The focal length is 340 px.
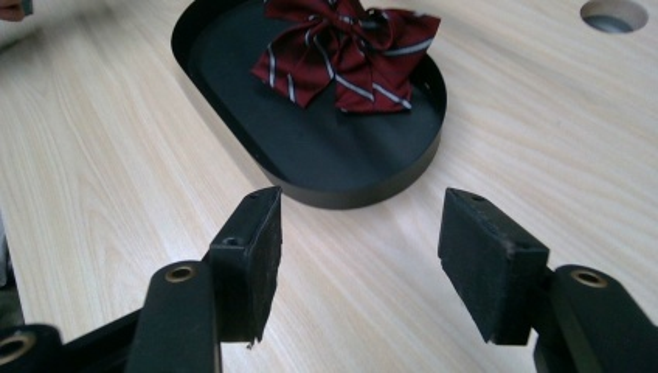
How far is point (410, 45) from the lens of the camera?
247 mm

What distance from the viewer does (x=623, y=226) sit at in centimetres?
20.7

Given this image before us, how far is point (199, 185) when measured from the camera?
0.895 ft

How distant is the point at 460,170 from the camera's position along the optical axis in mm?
242

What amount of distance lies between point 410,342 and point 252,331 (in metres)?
0.15

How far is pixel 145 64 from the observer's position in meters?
0.36

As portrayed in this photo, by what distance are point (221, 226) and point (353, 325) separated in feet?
0.39

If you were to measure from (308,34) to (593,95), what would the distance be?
8.85 inches

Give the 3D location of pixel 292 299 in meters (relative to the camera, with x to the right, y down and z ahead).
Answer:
(-0.023, 0.073, 0.217)

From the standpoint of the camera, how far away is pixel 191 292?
61 millimetres

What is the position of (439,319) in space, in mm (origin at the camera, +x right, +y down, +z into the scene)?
(66, 78, 198)

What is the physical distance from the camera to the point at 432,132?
0.26 m

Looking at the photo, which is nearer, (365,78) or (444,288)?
(444,288)

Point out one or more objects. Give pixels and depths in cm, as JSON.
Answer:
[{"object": "bow", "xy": [349, 47], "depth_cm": 26.9}]

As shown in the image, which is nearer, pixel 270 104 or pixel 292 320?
pixel 292 320

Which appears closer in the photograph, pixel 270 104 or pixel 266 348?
pixel 266 348

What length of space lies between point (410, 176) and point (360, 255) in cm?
6.3

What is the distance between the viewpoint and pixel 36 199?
0.29 m
